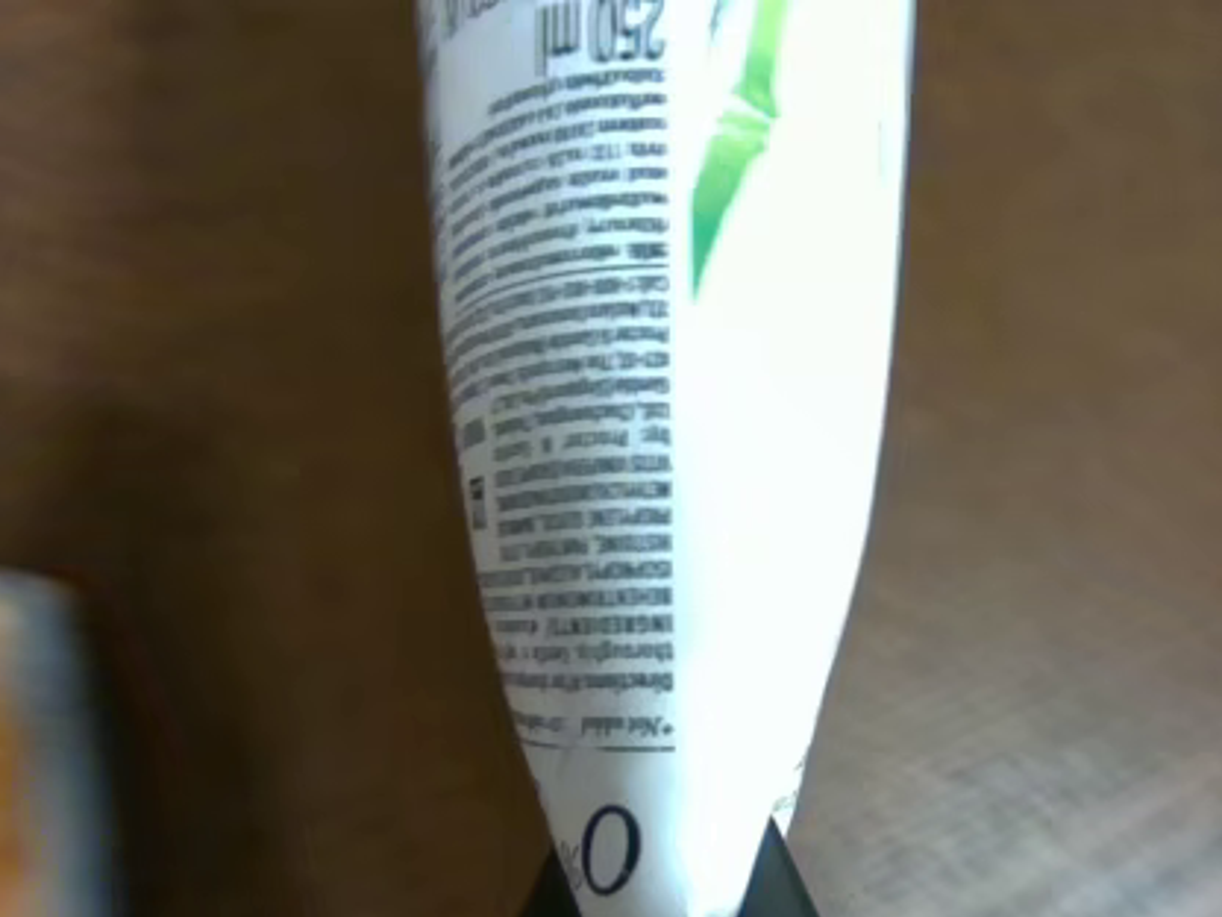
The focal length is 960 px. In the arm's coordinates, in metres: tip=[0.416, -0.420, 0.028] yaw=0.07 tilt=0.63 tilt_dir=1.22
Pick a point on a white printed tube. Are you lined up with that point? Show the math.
White printed tube: at (665, 133)
Going straight down, the gripper lands at: (602, 814)
Error right in the picture ≈ -0.010 m (measured parallel to the ground, though from here the point appears right of the landing spot)
Error up in the picture ≈ 0.061 m
Picture right, in the arm's axes = (cos(yaw), sin(yaw)) = (cos(0.07), sin(0.07)) = (0.998, 0.070)
Picture up, in the arm's axes = (-sin(yaw), cos(yaw)) = (-0.070, 0.998)
Move = error right × picture right + error up × picture up = -0.010 × (0.998, 0.070) + 0.061 × (-0.070, 0.998) = (-0.014, 0.060) m
Target = tip + move = (0.416, -0.420) + (-0.014, 0.060) = (0.402, -0.360) m
Length of the move = √((-0.014)² + 0.060²) = 0.062 m
Lined up (within 0.02 m)? 0.062 ≥ 0.02, so no
